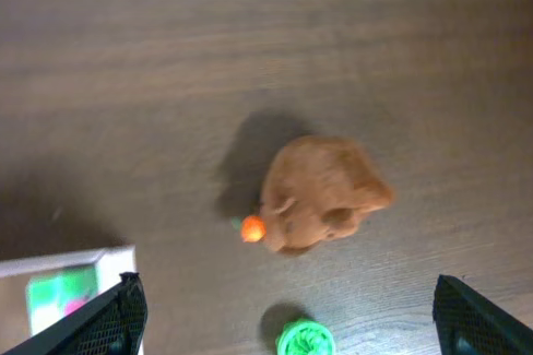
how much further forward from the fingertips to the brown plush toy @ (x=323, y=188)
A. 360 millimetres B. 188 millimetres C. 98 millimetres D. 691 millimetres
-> B
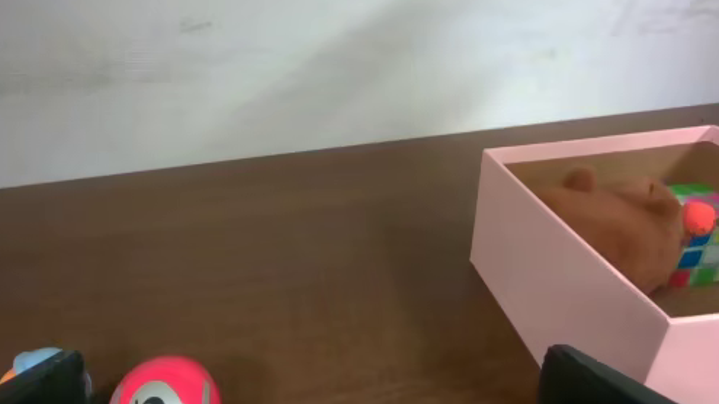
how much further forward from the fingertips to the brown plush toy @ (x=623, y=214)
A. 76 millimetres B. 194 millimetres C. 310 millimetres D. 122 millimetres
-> B
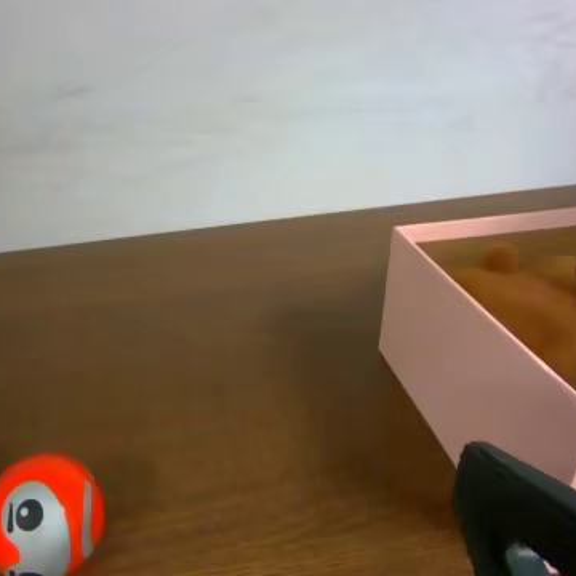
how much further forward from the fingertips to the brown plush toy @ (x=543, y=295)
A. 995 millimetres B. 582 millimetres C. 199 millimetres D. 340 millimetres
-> C
